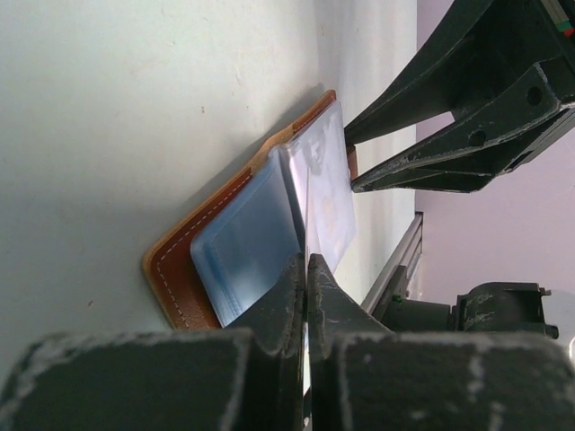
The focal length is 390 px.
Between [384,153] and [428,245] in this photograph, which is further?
[428,245]

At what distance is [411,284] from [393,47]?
1.044 ft

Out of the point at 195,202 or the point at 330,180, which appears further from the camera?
the point at 330,180

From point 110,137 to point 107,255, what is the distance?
0.03 m

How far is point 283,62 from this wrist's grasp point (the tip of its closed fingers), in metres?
0.10

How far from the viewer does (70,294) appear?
3.67 inches

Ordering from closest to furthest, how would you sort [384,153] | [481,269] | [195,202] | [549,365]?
1. [549,365]
2. [195,202]
3. [384,153]
4. [481,269]

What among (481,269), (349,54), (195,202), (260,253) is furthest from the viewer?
(481,269)

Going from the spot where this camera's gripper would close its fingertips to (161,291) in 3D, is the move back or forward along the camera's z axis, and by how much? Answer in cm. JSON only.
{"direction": "back", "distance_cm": 3.7}

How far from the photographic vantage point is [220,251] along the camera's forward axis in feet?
0.42

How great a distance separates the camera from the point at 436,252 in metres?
0.68

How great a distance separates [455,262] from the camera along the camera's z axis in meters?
0.67

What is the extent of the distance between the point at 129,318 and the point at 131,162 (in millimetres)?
43

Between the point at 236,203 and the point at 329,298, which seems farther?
the point at 236,203

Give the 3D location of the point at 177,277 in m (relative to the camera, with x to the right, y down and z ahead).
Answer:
(-0.033, 0.019, 0.118)

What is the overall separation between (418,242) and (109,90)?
1.934 ft

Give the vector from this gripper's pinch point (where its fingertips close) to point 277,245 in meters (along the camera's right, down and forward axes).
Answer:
(-0.012, -0.005, 0.017)

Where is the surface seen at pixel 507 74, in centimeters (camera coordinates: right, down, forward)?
(11.1, -7.1, 18.7)

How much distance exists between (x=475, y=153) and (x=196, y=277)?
168mm

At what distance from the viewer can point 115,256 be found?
0.341ft

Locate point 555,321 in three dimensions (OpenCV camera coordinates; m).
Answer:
(0.226, 0.090, 0.308)

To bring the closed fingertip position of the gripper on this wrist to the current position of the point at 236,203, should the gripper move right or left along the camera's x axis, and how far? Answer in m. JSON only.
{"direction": "left", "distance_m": 0.026}

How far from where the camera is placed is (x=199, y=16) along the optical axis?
0.13m

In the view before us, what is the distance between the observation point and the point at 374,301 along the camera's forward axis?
366 mm

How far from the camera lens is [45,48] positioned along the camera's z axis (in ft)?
0.28

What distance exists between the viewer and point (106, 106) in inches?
3.91

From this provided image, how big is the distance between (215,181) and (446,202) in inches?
23.26
